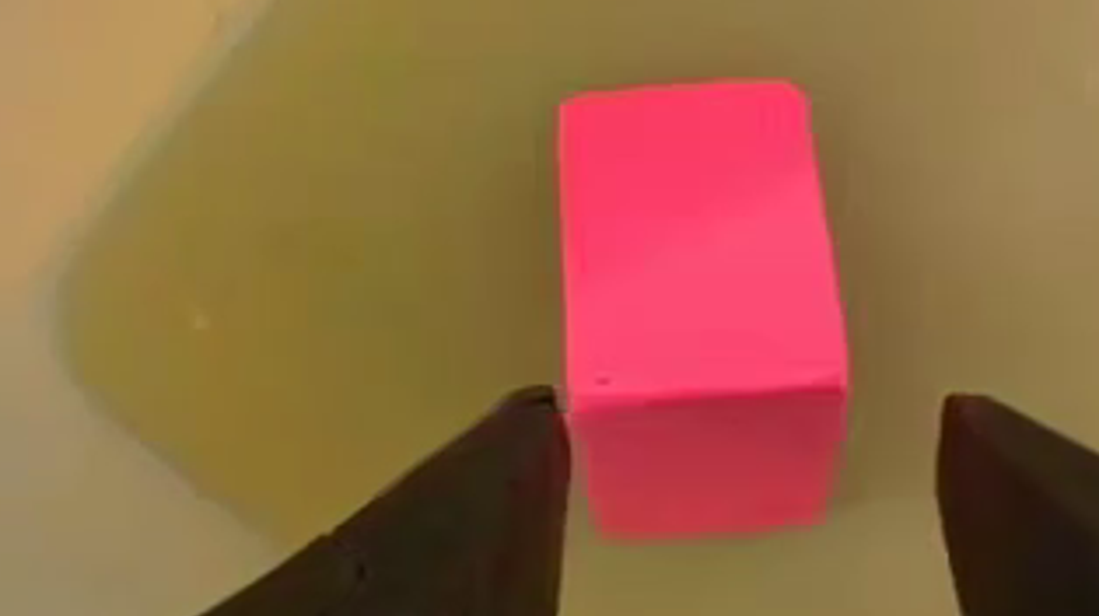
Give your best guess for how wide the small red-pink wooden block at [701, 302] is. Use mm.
28 mm.
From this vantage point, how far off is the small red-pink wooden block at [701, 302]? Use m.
0.116 m.
